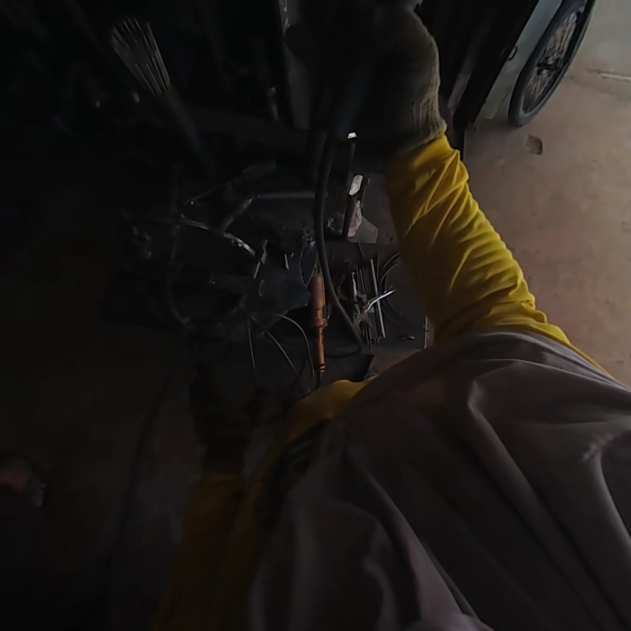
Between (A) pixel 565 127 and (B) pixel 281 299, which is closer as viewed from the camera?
(B) pixel 281 299

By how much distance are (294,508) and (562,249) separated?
2028 mm

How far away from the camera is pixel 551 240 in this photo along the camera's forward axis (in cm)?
153.0

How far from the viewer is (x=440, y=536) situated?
0.181 meters

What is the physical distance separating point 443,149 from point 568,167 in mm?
1802

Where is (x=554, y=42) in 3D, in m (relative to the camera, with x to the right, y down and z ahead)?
(1.092, -1.244, 1.377)

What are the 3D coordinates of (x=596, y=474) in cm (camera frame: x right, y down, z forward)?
(14.6, 8.3, 15.7)

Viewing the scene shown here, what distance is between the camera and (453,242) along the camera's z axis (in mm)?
311

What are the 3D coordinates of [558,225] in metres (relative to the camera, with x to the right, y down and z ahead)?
(1.220, -0.455, 1.519)

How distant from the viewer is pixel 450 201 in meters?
0.309

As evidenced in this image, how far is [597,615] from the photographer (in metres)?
0.129

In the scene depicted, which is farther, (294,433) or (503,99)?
(503,99)

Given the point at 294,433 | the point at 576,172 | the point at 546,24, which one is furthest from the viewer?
the point at 576,172

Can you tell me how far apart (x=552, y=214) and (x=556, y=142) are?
1.410 ft

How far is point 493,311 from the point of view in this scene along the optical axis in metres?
0.297

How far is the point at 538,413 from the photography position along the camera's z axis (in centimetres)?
21.2

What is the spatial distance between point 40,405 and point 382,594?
206.6 cm

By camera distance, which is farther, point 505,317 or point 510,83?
point 510,83

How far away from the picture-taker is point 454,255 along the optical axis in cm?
31.2

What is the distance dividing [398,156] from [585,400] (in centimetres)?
26.6

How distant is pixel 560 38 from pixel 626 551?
2.076 metres

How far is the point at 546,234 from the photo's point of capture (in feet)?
5.036

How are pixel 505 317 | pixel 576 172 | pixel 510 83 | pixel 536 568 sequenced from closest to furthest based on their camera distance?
pixel 536 568, pixel 505 317, pixel 510 83, pixel 576 172
